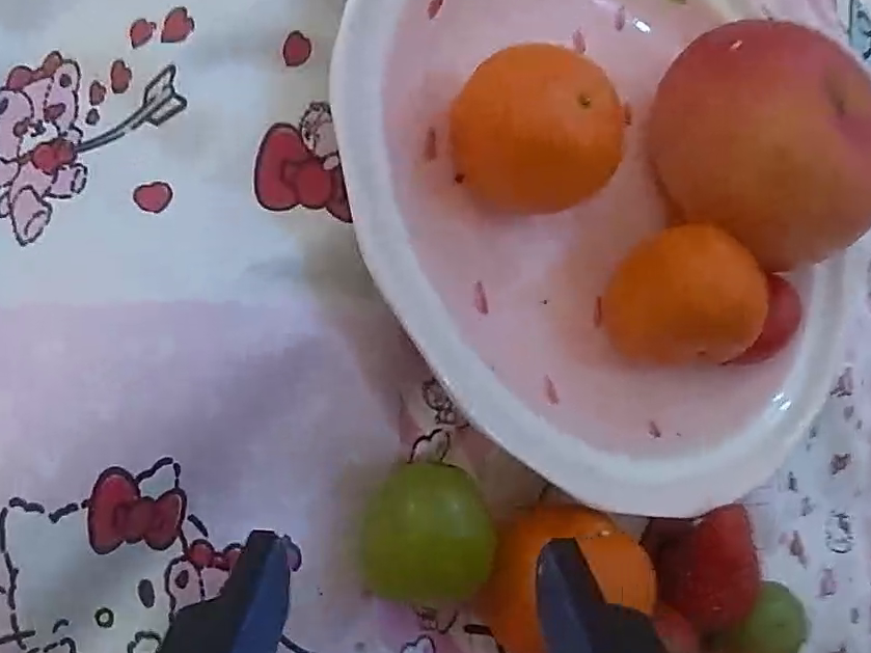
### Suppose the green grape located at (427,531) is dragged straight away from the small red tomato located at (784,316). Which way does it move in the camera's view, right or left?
left

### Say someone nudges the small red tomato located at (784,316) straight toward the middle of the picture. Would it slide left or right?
left

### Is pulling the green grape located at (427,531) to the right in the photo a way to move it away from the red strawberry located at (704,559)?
no

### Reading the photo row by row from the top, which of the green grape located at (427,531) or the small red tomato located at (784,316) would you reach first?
the small red tomato

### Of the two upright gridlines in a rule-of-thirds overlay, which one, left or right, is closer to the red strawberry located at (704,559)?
right

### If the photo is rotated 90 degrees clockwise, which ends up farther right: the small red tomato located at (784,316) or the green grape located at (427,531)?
the small red tomato

